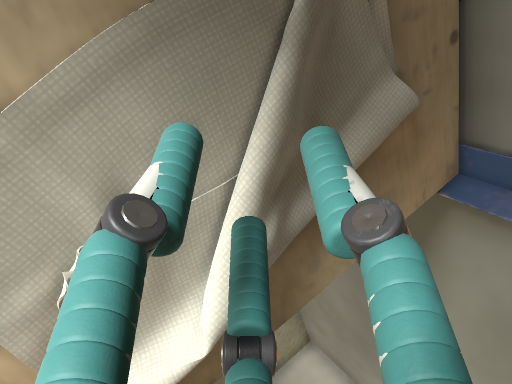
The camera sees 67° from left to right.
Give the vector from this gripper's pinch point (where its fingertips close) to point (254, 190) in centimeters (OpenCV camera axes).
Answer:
(0.1, -0.1, 9.0)

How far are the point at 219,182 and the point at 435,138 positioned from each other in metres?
0.220

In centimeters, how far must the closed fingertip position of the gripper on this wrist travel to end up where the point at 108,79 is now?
9.5

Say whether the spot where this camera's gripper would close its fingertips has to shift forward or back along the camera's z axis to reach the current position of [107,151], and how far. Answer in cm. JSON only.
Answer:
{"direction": "forward", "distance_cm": 5.7}

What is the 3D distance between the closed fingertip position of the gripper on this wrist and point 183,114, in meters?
0.091

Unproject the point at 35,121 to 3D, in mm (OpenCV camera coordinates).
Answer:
(-94, -30, 165)

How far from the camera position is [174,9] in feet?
0.595

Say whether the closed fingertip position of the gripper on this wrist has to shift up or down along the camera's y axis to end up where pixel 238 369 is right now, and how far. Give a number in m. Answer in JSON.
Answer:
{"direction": "down", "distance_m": 0.051}

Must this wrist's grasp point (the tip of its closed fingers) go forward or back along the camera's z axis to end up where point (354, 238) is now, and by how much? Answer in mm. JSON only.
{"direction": "back", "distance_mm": 45}

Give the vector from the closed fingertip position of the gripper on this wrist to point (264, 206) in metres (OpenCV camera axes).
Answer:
(0.007, 0.008, 0.100)

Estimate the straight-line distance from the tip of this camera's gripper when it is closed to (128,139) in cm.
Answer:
9.0

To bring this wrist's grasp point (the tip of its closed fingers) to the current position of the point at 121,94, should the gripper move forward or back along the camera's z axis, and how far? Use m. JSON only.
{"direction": "forward", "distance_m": 0.052}

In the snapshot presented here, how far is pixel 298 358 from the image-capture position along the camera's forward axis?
1.265 metres

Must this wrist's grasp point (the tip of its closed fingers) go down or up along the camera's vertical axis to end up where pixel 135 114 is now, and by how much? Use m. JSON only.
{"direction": "up", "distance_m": 0.038}

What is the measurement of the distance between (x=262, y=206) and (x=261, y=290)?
0.344 feet

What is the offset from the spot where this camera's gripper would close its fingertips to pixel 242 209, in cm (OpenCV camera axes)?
(-0.6, 0.9, 9.1)

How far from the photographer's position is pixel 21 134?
163 mm

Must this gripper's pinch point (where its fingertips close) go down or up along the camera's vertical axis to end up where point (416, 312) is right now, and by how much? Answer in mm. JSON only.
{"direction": "down", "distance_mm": 21}

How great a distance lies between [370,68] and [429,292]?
8.84 inches

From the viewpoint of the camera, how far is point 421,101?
316 millimetres
